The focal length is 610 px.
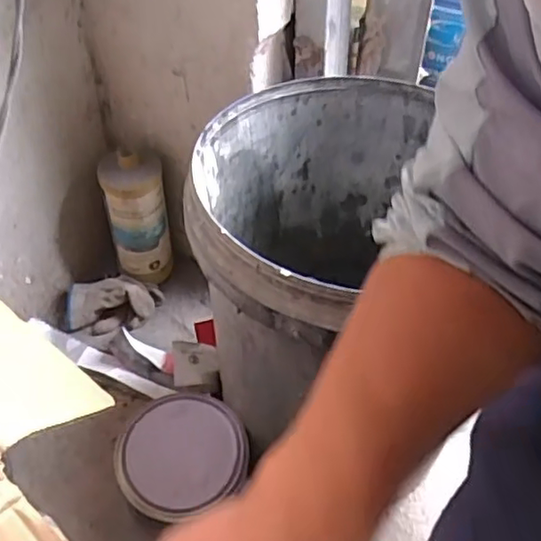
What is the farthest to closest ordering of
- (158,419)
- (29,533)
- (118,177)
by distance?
(118,177) > (158,419) > (29,533)

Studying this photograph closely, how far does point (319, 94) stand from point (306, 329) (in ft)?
0.965

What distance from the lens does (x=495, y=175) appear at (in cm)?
28.4

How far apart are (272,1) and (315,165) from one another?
0.633ft

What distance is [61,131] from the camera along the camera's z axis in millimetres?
721

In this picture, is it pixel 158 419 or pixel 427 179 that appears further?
pixel 158 419

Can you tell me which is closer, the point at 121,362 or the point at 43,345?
the point at 43,345

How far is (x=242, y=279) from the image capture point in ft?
1.513

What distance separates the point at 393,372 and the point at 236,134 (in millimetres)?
367

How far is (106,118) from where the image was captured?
0.801m

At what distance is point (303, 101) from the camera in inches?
24.99

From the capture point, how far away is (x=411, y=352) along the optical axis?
309mm

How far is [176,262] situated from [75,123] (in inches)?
10.51

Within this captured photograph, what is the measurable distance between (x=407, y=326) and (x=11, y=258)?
58.7 centimetres

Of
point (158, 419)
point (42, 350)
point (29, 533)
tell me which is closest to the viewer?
point (29, 533)

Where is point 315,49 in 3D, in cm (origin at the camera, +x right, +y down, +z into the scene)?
(5.2, -25.3, 66.8)

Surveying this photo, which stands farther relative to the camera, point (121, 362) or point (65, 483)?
point (121, 362)

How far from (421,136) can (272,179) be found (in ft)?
0.562

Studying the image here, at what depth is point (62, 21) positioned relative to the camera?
66.2 centimetres

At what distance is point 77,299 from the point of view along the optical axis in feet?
2.759

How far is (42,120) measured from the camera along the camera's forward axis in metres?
0.677

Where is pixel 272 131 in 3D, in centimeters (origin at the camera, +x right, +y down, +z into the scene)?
(0.2, -15.2, 64.7)

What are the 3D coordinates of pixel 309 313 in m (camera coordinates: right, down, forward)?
(0.027, 0.028, 0.444)
